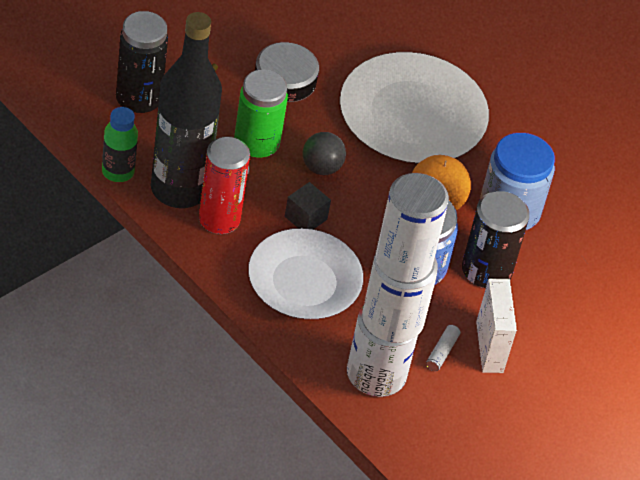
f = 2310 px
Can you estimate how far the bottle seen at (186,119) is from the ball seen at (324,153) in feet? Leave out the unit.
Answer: 0.8
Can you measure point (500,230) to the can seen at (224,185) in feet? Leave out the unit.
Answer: 1.1
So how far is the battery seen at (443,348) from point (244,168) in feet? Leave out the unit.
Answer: 1.1
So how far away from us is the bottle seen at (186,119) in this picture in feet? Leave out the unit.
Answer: 9.3
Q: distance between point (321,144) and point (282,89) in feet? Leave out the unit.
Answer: 0.3
